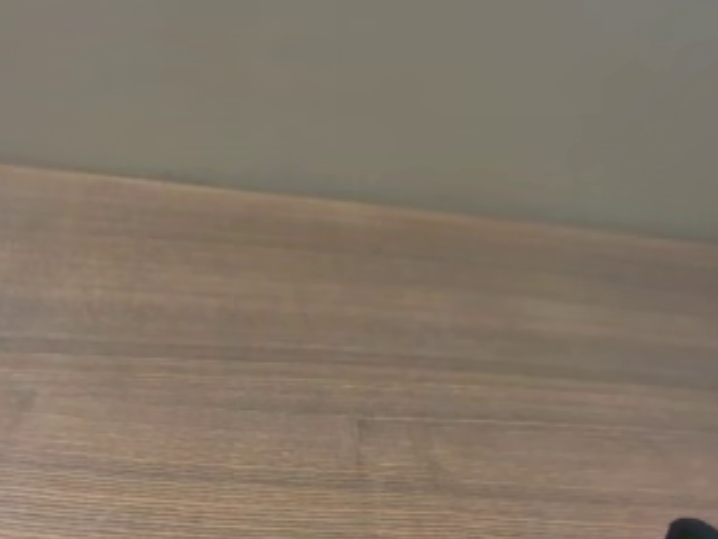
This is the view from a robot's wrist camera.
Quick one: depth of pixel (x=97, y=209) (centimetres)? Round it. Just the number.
54

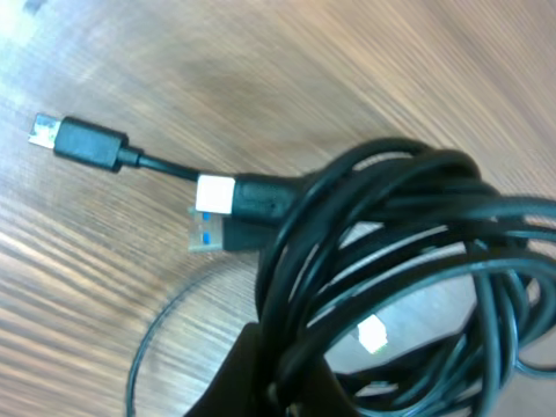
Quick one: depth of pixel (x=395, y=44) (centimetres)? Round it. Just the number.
18

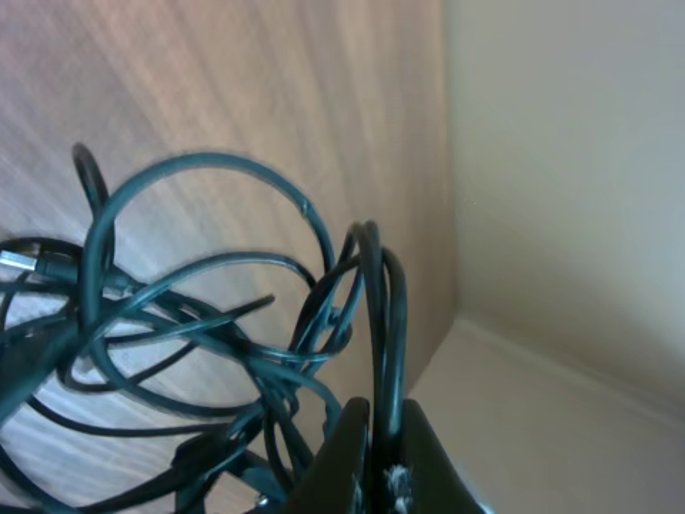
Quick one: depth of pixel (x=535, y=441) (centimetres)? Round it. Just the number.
89

